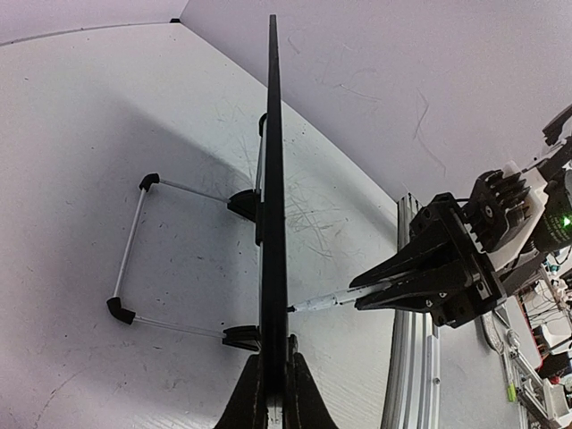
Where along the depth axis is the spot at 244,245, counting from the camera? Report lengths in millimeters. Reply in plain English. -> In this image, the depth of the spot at 244,245 is roughly 336 millimeters.
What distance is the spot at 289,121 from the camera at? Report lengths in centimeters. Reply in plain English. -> Along the camera's viewing axis, the spot at 289,121 is 61.6 centimeters out.
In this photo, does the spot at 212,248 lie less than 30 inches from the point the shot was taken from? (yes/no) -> yes
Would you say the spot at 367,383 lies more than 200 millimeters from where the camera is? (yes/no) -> yes
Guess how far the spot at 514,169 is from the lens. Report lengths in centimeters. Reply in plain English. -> The z-distance from the camera to the spot at 514,169 is 13.1 centimeters.
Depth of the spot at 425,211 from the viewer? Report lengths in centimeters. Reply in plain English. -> From the viewpoint of this photo, the spot at 425,211 is 22.4 centimeters away.
